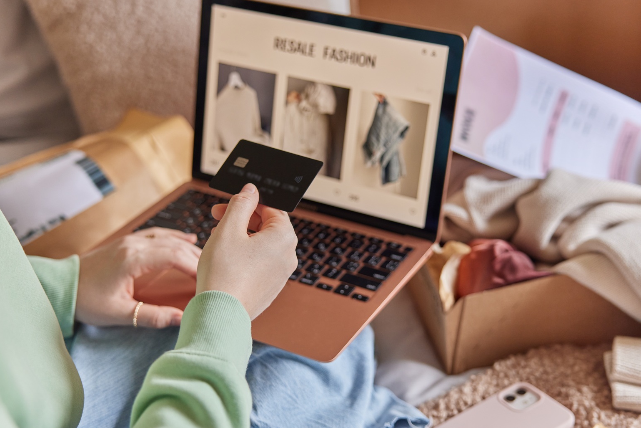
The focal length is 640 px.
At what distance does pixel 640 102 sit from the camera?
3.65ft

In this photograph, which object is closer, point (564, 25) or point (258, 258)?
point (258, 258)

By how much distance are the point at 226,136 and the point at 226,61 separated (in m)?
0.09

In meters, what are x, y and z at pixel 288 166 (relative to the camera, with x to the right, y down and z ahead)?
(-0.03, -0.04, 0.54)

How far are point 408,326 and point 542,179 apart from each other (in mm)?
259

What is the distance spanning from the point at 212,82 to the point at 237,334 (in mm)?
492

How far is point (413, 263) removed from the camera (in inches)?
27.9

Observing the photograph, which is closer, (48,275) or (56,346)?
(56,346)

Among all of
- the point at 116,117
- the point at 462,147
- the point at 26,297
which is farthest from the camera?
the point at 116,117

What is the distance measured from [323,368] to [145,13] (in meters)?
0.68

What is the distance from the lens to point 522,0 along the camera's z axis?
1.03 metres

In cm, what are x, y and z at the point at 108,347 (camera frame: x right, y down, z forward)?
(-21, 13, 64)

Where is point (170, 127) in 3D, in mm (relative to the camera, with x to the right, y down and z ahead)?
(-233, -134, 1004)

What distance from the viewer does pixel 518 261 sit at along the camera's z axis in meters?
0.73

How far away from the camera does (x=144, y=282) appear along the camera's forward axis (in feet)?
2.19

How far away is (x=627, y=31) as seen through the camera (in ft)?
3.38

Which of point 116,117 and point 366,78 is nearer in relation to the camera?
point 366,78

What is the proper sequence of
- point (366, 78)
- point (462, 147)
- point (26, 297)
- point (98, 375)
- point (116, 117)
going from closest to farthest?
point (26, 297) → point (98, 375) → point (366, 78) → point (462, 147) → point (116, 117)

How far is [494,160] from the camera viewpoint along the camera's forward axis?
927 millimetres

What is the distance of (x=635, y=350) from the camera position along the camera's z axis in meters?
0.67

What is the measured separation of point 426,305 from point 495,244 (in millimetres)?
113

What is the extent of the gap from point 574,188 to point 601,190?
0.11 ft

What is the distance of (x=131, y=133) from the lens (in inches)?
38.8
